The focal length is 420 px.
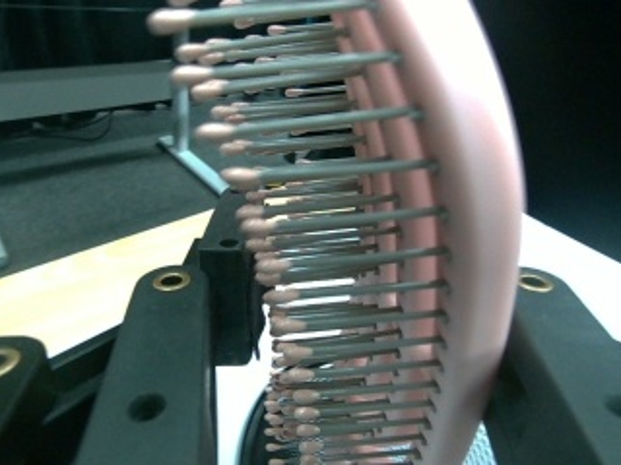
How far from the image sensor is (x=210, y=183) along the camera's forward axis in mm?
1584

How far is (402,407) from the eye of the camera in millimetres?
76

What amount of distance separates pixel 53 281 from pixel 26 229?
116.9cm

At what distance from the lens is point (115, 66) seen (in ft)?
4.780

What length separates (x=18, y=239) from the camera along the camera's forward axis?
1208 mm

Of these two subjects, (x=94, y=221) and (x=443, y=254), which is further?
(x=94, y=221)

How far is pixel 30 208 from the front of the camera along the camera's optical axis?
1334 millimetres

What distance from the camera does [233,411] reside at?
0.228 meters

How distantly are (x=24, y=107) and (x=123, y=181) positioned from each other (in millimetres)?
385

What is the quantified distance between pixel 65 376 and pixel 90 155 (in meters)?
1.831

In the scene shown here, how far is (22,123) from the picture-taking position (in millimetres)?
1660

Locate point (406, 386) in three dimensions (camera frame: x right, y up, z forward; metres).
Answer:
(0.017, -0.027, 0.073)

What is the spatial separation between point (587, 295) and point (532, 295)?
1.216 feet

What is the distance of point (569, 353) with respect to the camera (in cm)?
5.8

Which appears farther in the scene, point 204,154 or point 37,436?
point 204,154

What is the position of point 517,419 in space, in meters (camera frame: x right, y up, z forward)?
(0.030, -0.027, 0.062)

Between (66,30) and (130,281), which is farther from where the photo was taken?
(66,30)
